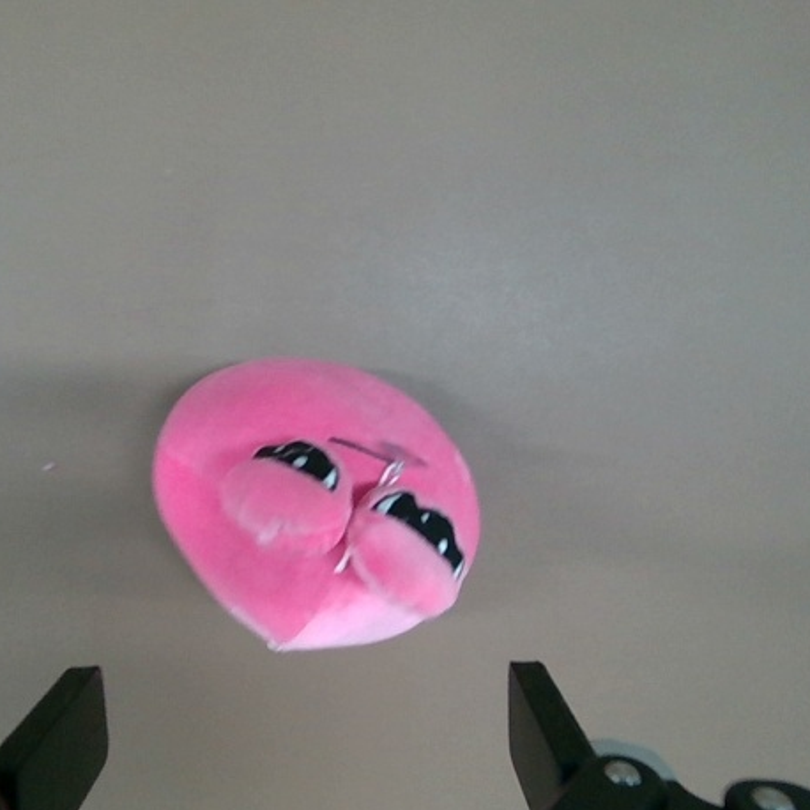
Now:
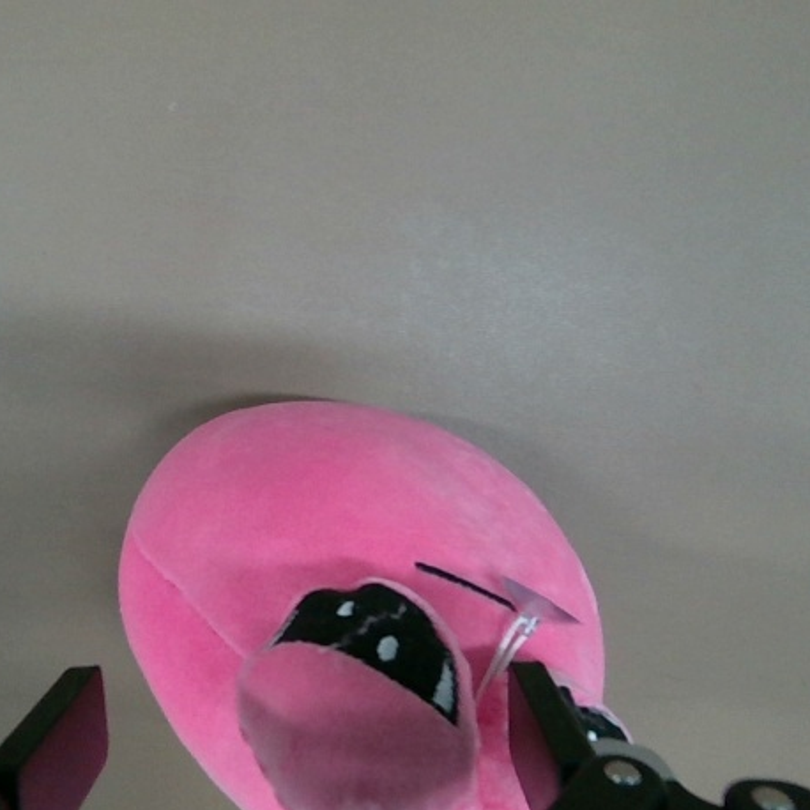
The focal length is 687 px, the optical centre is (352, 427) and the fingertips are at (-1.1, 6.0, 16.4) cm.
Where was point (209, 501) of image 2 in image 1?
[206, 411]
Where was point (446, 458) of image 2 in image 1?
[356, 384]
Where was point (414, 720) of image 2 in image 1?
[309, 488]
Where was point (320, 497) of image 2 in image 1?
[272, 405]
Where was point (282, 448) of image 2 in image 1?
[248, 379]
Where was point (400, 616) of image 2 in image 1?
[309, 451]
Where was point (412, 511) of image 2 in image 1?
[329, 410]
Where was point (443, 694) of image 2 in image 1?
[328, 481]
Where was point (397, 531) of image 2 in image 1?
[319, 421]
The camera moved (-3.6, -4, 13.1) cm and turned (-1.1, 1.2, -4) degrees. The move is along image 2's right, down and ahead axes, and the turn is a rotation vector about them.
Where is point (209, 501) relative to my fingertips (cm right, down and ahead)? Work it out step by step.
Match in image 1: (206, 411)
Lens distortion: small
Corrected for the turn = (206, 411) rotated by (1.1, -1.2, 4) degrees = (193, 387)
Parallax in y = 387 - 501 = -114 px
Pixels from centre = 387 - 427 = -40 px
Depth = (focal length * move down - pixels from centre * move ahead) / parallax = (687 * (-4) - (-40) * 13.1) / (-114) = (-2748 - (-524)) / (-114) = -2224 / (-114) = 19.5 cm
Right of the camera = (x - centre x) * depth / focal length = (209 - 352) * 19.5 / 687 = -4.1 cm
Down from the camera = (y - centre y) * depth / focal length = (501 - 427) * 19.5 / 687 = 2.1 cm
Offset = (right, down, depth) - fingertips = (-4.1, 2.1, 19.5) - (-1.1, 6.0, 16.4) = (-3.0, -3.9, 3.1) cm
Between the fingers? no
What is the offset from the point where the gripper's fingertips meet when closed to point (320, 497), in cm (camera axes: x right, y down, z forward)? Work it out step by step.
Match in image 1: (272, 405)
Lens distortion: small
Corrected for the turn = (272, 405) rotated by (1.1, -1.2, 4) degrees = (260, 386)
Parallax in y = 386 - 497 = -111 px
Pixels from centre = 386 - 427 = -41 px
Depth = (focal length * move down - pixels from centre * move ahead) / parallax = (687 * (-4) - (-41) * 13.1) / (-111) = (-2748 - (-537.1)) / (-111) = -2210.9 / (-111) = 19.9 cm
Right of the camera = (x - centre x) * depth / focal length = (320 - 352) * 19.9 / 687 = -0.9 cm
Down from the camera = (y - centre y) * depth / focal length = (497 - 427) * 19.9 / 687 = 2.0 cm
Offset = (right, down, depth) - fingertips = (-0.9, 2.0, 19.9) - (-1.1, 6.0, 16.4) = (0.2, -4.0, 3.5) cm
Between the fingers? no
